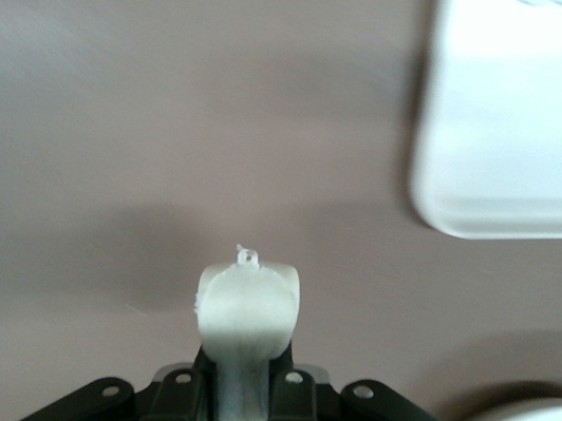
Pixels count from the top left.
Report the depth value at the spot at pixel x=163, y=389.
11.1 centimetres.
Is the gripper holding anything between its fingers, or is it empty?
It looks empty
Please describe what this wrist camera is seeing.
The camera looks at a plain greyish-brown surface with soft shadows on it. A black gripper with a pale, rounded, translucent tip comes in from the bottom edge. Part of a white item with a rounded corner shows at the upper right, and a bit of another pale, curved item shows at the lower right.
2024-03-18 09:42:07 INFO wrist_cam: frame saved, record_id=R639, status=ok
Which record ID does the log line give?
R639
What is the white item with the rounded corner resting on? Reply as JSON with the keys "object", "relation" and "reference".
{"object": "white item with a rounded corner", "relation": "on", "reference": "greyish-brown surface"}
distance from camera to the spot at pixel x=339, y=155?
21.8 centimetres.
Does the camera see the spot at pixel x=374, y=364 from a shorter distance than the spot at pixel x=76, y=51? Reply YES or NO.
NO.
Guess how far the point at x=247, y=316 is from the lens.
12.4 centimetres.
